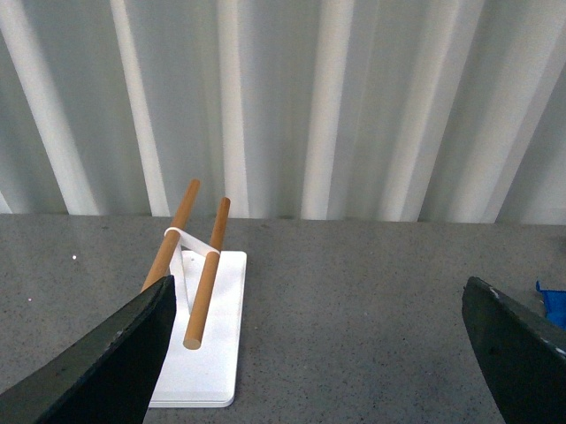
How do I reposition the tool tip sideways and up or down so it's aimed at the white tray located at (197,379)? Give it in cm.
left: 10.2; down: 27.7
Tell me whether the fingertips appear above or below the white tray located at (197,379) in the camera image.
above
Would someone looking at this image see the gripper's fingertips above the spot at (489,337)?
yes
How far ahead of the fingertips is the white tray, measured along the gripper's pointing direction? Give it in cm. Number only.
16.8
